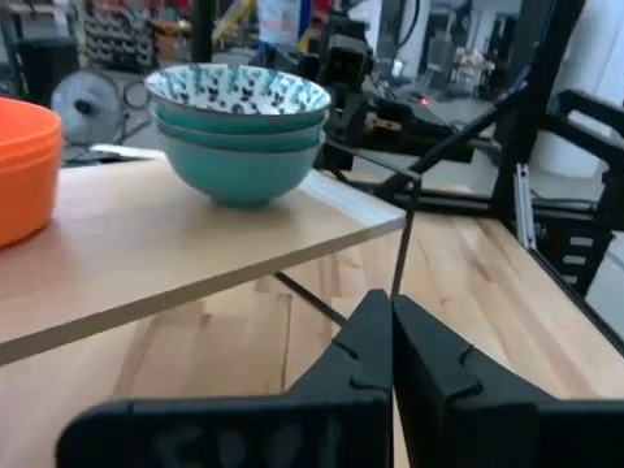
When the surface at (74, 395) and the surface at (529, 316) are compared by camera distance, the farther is the surface at (529, 316).
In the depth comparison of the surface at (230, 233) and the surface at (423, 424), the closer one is the surface at (423, 424).
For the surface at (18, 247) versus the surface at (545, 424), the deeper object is the surface at (18, 247).
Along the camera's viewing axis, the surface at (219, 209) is 292 mm out.
